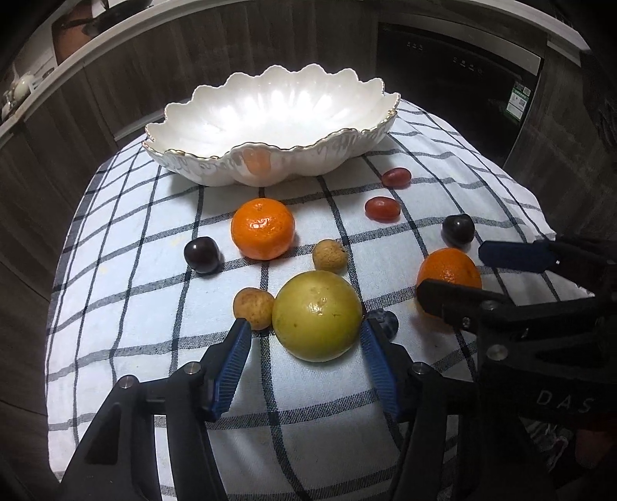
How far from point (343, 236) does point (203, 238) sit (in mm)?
103

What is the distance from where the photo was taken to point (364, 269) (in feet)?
0.53

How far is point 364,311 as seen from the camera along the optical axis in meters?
0.14

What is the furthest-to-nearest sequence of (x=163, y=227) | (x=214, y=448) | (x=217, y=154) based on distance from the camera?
(x=217, y=154)
(x=163, y=227)
(x=214, y=448)

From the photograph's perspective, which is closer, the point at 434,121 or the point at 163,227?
the point at 163,227

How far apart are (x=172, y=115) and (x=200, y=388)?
316 mm

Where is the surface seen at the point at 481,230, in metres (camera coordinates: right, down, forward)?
(0.159, -0.029, 0.171)

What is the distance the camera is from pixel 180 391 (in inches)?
2.44

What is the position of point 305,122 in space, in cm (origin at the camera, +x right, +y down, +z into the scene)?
(0.0, -18.5, 27.4)

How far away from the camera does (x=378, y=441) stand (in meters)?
0.10

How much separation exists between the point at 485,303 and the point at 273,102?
363mm

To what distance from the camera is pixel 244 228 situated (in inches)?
5.77

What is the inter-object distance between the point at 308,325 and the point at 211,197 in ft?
0.55

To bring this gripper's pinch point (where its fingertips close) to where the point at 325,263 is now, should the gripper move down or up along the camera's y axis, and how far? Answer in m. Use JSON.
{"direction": "up", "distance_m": 0.034}

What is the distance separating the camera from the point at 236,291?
0.511 feet

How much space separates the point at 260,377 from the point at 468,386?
0.352 ft

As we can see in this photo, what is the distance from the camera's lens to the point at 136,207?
0.21 m

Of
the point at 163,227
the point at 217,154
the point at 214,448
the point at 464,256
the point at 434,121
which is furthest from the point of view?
the point at 434,121

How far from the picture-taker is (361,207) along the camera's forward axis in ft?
0.63

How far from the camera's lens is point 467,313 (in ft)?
0.26

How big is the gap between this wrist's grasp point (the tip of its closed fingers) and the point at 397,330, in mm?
58

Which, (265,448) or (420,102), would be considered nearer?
(265,448)

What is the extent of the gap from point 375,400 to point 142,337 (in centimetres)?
16.1

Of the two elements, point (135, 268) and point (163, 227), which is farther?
point (163, 227)

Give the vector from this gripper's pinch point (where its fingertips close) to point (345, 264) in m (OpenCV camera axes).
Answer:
(0.026, -0.034, 0.021)

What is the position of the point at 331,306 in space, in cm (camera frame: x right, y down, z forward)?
(1.2, 2.0, 10.4)

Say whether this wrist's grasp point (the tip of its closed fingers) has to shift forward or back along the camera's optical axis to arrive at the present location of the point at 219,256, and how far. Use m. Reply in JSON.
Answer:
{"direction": "forward", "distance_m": 0.032}
